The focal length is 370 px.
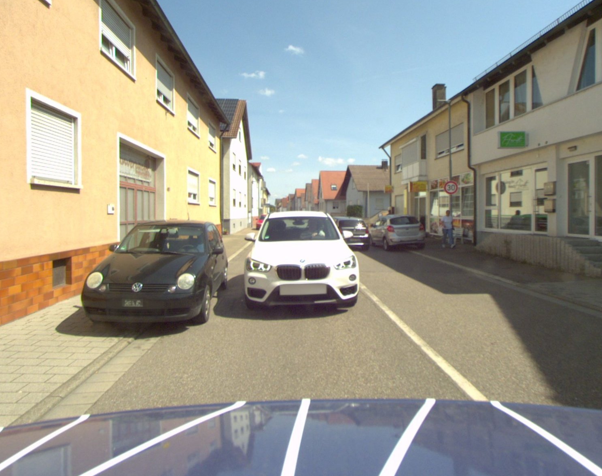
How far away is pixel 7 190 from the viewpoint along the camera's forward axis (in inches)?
204

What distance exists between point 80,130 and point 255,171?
40.8 m

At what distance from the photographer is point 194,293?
200 inches

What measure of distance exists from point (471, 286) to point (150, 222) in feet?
30.7

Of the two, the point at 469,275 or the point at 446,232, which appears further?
the point at 446,232

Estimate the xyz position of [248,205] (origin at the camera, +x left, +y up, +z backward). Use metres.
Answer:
(5.27, 3.46, -37.64)

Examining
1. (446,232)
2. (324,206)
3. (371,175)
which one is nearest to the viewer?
(446,232)

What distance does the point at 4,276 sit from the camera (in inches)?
201

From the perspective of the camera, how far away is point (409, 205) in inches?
947

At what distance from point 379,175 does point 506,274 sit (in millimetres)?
37136

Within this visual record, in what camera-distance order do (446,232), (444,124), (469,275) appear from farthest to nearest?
(444,124) > (446,232) > (469,275)

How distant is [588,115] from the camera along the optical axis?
912 centimetres

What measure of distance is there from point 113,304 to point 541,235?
47.6 ft

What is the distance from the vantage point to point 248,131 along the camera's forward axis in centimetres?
3435

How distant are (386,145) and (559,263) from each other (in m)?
18.8

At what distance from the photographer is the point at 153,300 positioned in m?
4.65

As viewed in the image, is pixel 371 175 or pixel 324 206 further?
pixel 324 206

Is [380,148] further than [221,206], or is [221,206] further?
[380,148]

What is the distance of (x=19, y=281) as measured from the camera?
5373 millimetres

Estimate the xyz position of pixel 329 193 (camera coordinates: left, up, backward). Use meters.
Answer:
(-4.97, 7.70, -62.31)

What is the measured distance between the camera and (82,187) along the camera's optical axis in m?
7.09

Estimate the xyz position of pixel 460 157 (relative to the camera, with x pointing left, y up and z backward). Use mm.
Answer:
(-7507, 3796, -16944)

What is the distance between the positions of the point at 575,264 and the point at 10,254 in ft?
37.4
